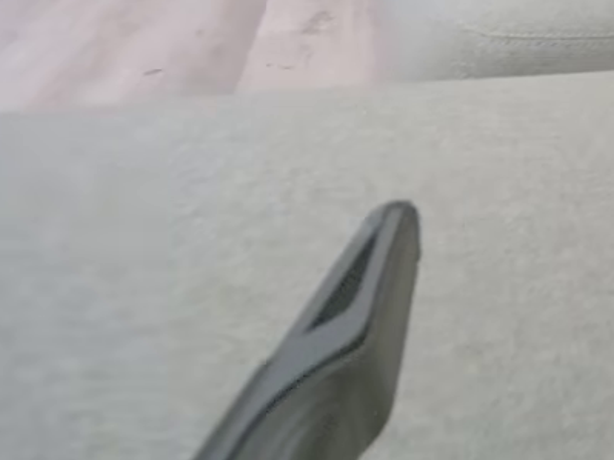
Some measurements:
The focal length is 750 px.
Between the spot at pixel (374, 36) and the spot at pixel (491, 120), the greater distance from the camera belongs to the spot at pixel (374, 36).
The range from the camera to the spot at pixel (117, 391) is 9.0in.
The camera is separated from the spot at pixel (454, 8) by 24.3in.
